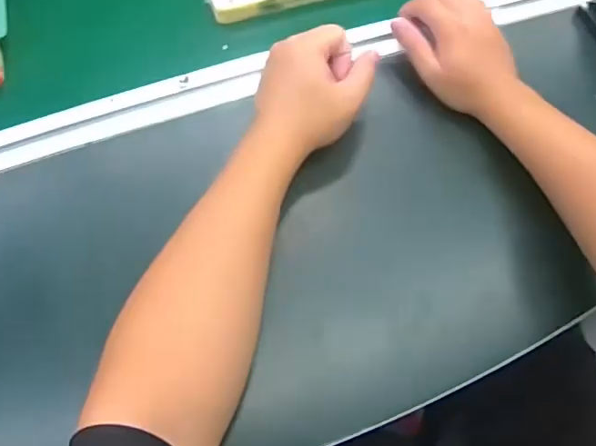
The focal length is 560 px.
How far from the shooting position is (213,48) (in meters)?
0.528

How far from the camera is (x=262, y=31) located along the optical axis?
544mm

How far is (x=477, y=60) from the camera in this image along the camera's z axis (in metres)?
0.436

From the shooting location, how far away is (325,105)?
405 mm
